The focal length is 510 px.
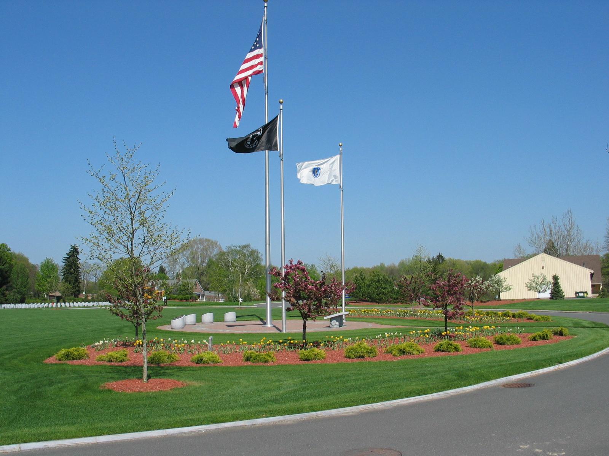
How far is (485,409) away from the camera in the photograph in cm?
856

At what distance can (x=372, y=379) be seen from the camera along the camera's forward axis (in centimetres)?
1158

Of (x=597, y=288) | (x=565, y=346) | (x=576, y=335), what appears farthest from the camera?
(x=597, y=288)

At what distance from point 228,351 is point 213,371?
11.2ft

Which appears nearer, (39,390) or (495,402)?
(495,402)

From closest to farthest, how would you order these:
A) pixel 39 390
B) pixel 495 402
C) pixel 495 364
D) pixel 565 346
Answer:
pixel 495 402, pixel 39 390, pixel 495 364, pixel 565 346

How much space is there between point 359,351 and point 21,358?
10.7 metres

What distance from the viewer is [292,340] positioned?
61.1 feet

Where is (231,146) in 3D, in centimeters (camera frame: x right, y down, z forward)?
(-306, -341, 2125)

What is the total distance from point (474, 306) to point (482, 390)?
39.6 meters

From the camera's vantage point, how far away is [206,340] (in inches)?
787

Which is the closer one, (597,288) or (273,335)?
(273,335)

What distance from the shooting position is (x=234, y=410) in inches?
348

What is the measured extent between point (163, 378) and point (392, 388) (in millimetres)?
5550

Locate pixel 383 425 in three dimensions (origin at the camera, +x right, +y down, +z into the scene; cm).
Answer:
(120, 303, 774)

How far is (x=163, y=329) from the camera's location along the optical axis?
2558 cm

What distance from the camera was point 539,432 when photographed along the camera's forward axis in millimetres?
7062

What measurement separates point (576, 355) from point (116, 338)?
1698 centimetres

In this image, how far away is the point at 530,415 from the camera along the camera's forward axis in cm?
799

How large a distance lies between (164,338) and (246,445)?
15.0 metres

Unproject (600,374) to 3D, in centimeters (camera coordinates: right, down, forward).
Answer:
(678, 336, 1158)

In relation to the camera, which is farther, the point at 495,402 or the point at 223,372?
the point at 223,372

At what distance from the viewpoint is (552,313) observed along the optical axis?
3638 centimetres
